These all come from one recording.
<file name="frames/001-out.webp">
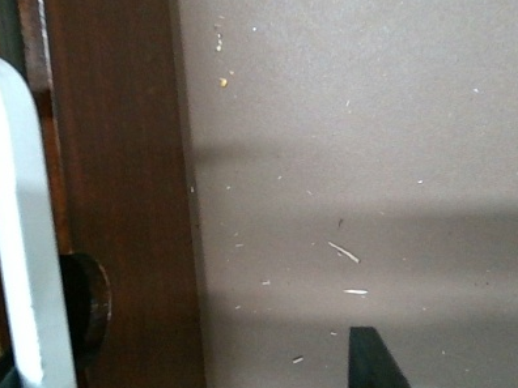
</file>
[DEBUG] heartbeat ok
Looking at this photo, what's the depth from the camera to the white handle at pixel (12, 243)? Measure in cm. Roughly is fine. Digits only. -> 11
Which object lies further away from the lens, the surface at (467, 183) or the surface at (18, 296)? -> surface at (467, 183)
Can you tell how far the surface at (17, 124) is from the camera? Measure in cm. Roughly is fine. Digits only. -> 11
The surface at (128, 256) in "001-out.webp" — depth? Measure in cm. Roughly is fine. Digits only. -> 20
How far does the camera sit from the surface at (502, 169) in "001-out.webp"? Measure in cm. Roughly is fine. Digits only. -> 23
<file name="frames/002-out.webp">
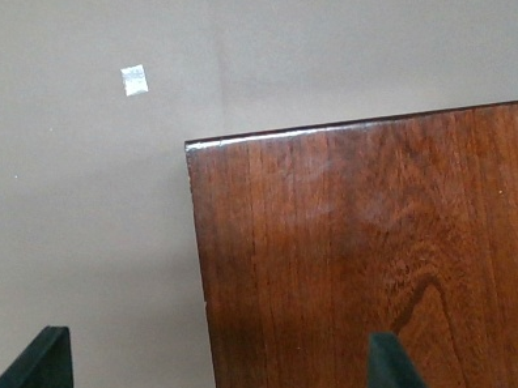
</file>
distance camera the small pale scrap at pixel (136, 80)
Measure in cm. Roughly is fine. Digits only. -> 54
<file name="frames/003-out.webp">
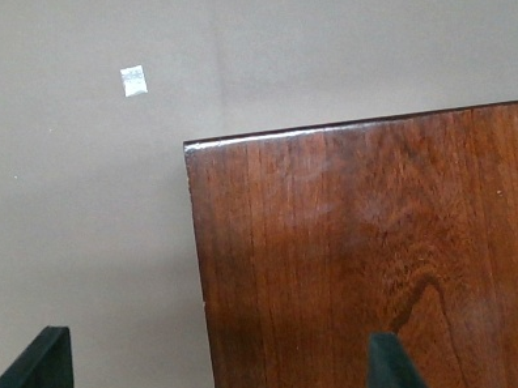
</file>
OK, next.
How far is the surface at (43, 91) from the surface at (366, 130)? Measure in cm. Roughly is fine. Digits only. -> 36
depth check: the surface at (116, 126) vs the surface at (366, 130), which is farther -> surface at (116, 126)
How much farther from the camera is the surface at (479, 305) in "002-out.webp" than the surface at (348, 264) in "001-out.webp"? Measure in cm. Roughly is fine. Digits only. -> 11
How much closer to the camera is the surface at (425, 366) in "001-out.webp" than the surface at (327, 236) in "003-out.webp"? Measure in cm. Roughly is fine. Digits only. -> 10
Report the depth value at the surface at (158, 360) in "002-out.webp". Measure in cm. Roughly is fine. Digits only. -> 57
